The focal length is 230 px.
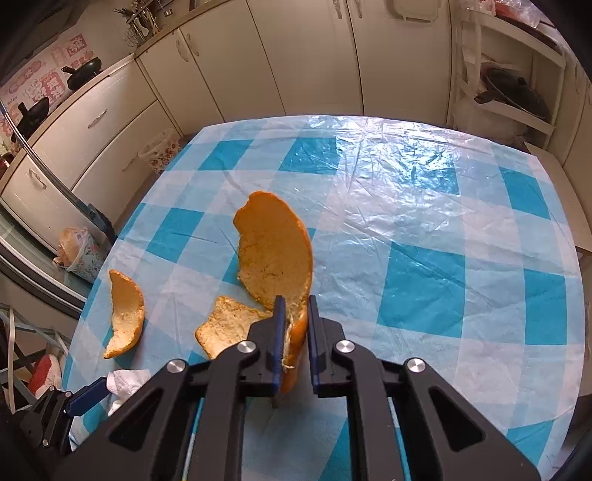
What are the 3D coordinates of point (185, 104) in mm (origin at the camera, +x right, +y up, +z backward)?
(-625, 811, -980)

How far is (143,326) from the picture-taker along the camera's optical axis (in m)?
0.154

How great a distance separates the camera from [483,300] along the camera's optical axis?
105 millimetres

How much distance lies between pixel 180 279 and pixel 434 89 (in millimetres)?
983

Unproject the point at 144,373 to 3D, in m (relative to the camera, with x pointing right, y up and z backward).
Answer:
(-0.116, -0.095, -0.125)

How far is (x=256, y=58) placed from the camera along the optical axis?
2.318 ft

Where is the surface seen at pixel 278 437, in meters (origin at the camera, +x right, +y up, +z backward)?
(-0.011, -0.108, -0.097)

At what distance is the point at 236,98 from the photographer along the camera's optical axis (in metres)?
0.921

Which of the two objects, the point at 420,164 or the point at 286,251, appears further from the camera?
the point at 420,164

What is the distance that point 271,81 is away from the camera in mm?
805

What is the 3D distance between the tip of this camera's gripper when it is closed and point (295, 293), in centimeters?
1.6

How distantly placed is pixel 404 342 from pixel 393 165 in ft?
0.475

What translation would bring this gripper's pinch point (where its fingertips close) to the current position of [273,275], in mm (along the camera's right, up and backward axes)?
(-15, 21, -5)

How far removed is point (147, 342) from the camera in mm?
145

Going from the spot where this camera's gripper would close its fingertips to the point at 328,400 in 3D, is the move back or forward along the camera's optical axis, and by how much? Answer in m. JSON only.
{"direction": "back", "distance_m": 0.025}

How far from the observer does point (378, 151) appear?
0.629 ft

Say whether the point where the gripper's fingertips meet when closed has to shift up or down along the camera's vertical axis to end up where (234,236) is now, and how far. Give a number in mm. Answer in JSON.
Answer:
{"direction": "up", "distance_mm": 45}

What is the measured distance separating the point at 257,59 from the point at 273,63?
0.077 meters

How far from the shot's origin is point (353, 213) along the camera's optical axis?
163 millimetres

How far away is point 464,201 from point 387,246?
8.3 centimetres

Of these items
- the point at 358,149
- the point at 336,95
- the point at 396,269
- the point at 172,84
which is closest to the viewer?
the point at 396,269

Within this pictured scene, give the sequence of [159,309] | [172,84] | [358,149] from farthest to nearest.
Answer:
[172,84] > [358,149] > [159,309]

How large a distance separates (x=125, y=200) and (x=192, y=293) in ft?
3.894

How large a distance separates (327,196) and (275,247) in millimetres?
70

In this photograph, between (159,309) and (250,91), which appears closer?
(159,309)

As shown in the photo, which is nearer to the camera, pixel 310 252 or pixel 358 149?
pixel 310 252

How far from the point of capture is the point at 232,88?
869 millimetres
